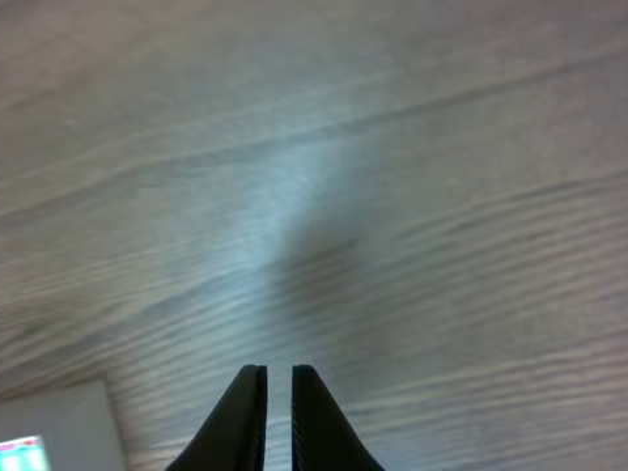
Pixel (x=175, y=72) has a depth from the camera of 32.1 cm.
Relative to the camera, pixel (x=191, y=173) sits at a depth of 32.5 cm.
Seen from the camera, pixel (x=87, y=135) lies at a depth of 32.1 cm.
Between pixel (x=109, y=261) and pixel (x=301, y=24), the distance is 23.8 cm.
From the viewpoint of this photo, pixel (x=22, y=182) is 32.0 cm away.
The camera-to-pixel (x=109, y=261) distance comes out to 32.4 cm.
